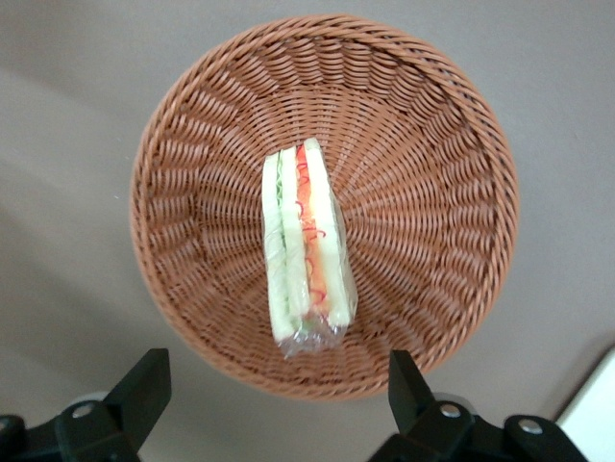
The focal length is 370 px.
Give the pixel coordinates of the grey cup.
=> I can't answer that: there isn't a grey cup in the photo.
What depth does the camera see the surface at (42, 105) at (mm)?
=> 335 mm.
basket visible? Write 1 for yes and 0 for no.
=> 1
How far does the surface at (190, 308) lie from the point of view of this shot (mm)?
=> Depth: 320 mm.
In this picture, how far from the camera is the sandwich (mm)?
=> Close to 242 mm.
